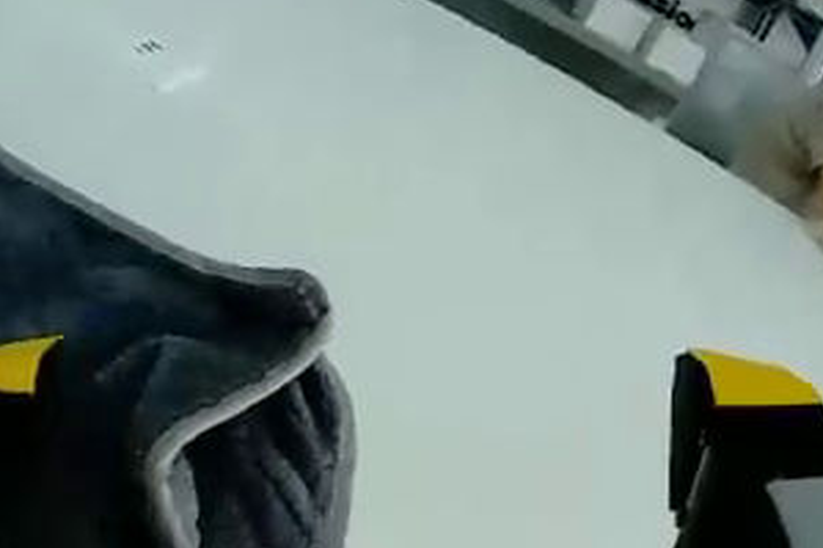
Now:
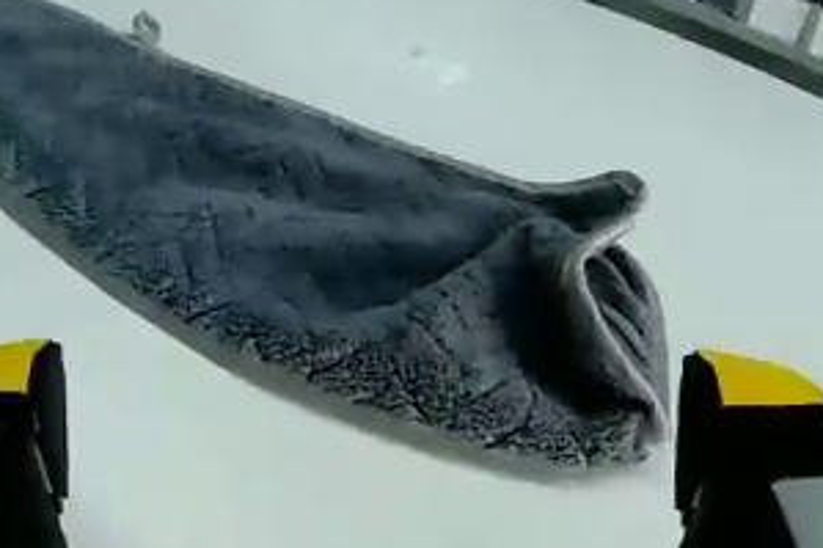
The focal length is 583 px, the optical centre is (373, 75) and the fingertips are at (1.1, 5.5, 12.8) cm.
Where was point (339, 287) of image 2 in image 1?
out of view
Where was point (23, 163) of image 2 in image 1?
out of view
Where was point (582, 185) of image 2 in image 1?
[267, 277]
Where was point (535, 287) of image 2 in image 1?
[119, 469]
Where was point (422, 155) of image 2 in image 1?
[76, 205]
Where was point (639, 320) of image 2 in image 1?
[315, 474]
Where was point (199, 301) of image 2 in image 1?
out of view
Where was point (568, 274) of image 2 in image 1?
[149, 469]
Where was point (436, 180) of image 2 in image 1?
[81, 245]
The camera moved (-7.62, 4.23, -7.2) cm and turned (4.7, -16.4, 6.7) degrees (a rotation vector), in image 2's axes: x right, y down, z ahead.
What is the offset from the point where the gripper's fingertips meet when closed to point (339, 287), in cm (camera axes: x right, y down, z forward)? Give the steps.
Same point in image 1: out of view, so can't triangulate
Depth by eye ≈ 20.2 cm
Right of the camera ≈ -1.2 cm
Down from the camera ≈ 7.7 cm
Offset = (right, down, depth) − fingertips = (-1.2, 7.7, 20.2) − (1.1, 5.5, 12.8) = (-2.3, 2.2, 7.4) cm
Is that point where the fingertips would close? no
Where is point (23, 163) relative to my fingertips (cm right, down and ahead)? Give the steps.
Same point in image 1: out of view, so can't triangulate
Depth by eye ≈ 21.4 cm
Right of the camera ≈ -14.9 cm
Down from the camera ≈ 3.8 cm
Offset = (right, down, depth) − fingertips = (-14.9, 3.8, 21.4) − (1.1, 5.5, 12.8) = (-16.0, -1.7, 8.6) cm
Is that point where the fingertips would close? no
